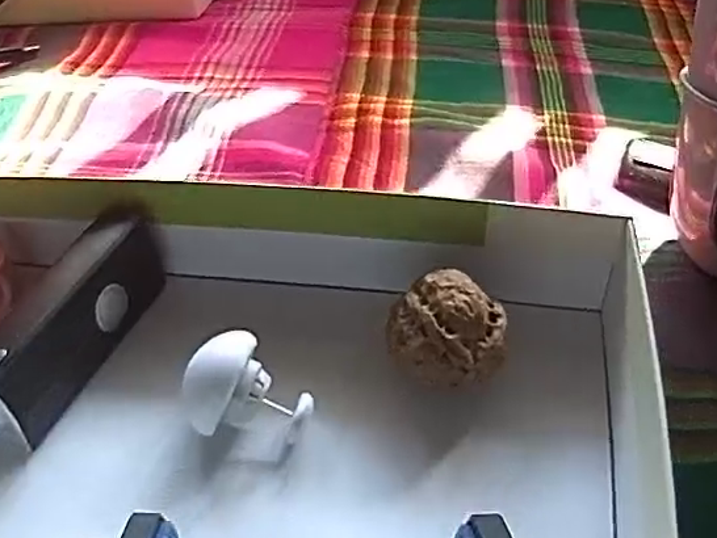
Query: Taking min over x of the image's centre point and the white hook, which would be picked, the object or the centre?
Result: the object
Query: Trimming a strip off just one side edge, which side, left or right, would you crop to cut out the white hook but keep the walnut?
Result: left
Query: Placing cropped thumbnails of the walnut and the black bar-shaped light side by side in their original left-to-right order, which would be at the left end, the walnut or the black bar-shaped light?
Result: the black bar-shaped light
